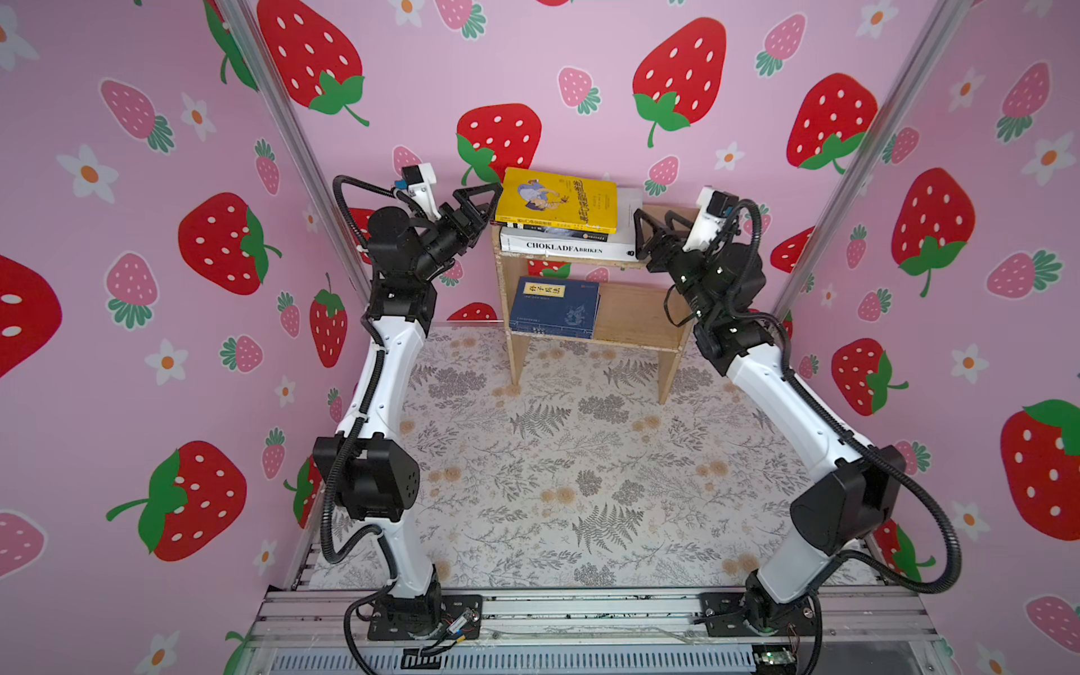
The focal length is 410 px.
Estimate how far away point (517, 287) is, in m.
0.947
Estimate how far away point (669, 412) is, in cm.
104.9
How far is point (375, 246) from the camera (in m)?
0.539
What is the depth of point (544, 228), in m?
0.718
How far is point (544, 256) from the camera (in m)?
0.757
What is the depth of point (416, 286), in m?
0.620
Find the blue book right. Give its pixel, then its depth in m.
(563, 307), 0.914 m
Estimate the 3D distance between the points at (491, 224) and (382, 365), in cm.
33.2
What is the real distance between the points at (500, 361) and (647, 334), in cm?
43.1
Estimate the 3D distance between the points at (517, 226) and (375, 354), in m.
0.336
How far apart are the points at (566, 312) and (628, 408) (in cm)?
31.7
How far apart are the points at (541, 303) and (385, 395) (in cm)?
47.8
